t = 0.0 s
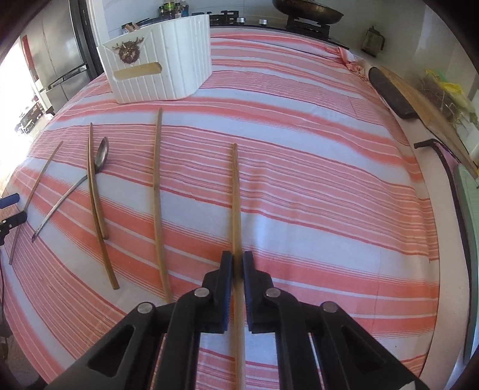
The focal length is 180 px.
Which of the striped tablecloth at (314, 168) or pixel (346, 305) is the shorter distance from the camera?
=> pixel (346, 305)
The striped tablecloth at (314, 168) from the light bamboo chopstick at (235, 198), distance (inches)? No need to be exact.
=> 3
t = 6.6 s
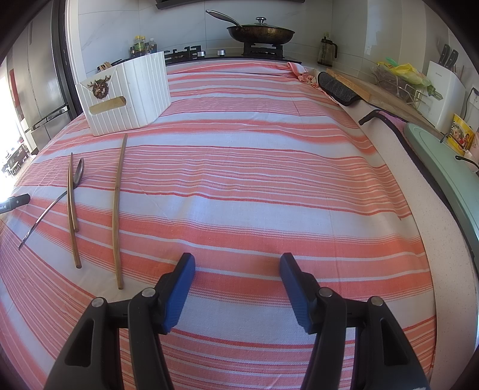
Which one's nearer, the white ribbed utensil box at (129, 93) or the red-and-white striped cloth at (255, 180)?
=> red-and-white striped cloth
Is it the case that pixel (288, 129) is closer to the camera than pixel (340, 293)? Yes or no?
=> no
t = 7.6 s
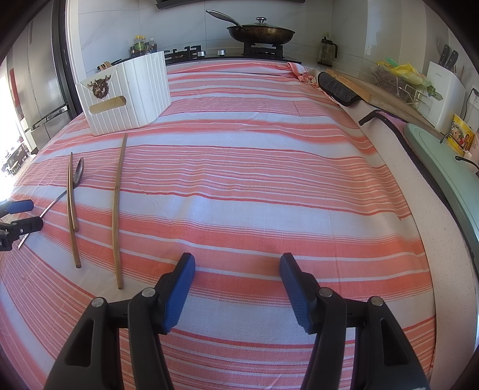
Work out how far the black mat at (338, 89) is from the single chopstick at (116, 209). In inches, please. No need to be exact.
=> 17
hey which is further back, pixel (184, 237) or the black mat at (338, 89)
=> black mat at (338, 89)
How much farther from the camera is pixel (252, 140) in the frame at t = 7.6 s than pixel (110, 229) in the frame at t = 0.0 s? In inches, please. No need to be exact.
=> 3
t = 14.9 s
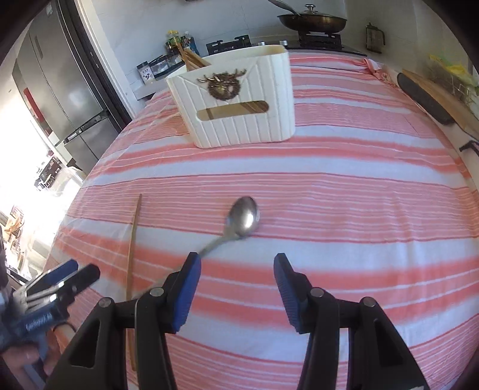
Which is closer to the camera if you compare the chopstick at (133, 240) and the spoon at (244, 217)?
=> spoon
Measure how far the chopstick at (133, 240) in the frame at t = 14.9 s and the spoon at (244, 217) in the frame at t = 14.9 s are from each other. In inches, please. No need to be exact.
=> 6
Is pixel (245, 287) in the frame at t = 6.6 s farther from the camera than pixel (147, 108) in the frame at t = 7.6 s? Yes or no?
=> no
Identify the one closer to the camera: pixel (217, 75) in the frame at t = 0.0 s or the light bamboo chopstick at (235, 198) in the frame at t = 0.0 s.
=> light bamboo chopstick at (235, 198) in the frame at t = 0.0 s
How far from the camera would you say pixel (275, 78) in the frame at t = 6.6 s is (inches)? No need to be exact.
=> 18
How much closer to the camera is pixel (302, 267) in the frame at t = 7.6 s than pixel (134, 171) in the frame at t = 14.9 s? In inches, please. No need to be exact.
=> 7
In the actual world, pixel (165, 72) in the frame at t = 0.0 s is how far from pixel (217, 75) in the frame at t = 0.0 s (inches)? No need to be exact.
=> 5
